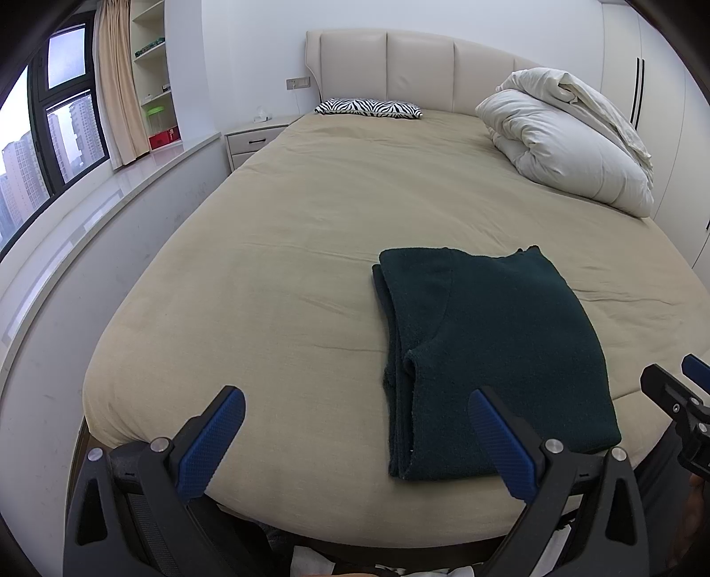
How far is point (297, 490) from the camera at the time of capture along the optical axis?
0.161m

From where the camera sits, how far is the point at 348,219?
0.395 meters

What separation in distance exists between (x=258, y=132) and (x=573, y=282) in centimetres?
178.8

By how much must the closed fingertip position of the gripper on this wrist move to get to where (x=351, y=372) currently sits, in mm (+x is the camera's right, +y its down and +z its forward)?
(-3, 24, 98)

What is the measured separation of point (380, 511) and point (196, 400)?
0.180m

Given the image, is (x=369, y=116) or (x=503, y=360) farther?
(x=369, y=116)

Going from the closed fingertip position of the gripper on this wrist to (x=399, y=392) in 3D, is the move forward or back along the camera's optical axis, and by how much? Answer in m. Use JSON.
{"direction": "forward", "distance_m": 0.077}

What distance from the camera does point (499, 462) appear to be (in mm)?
73

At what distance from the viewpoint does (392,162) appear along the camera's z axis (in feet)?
1.929

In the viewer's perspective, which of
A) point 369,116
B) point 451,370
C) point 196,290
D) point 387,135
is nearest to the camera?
point 451,370

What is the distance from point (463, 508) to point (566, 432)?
0.373 feet

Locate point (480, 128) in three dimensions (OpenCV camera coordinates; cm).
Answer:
(64.6, -90.9, 107.6)

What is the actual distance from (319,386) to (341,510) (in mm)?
104

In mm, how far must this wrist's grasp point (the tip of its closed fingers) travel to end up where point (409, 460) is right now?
97

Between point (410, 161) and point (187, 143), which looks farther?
point (187, 143)

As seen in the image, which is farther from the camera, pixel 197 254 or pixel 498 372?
pixel 197 254

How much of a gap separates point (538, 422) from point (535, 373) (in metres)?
0.048

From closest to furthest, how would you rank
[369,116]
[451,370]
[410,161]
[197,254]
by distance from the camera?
[451,370] < [197,254] < [410,161] < [369,116]

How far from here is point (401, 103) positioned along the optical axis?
115.3cm

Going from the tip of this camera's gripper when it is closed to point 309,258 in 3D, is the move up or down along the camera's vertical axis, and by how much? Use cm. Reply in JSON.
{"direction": "up", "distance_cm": 9.1}

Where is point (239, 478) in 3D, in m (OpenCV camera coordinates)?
(-0.089, 0.134, 0.163)

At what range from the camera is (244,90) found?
136.0 centimetres

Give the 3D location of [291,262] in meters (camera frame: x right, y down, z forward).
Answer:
(-0.078, -0.052, 0.324)

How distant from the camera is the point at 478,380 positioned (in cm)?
21.0

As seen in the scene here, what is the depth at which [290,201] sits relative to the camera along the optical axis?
44.0cm

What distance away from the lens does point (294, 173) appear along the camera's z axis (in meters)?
0.538

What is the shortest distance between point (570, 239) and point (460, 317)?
0.378 meters
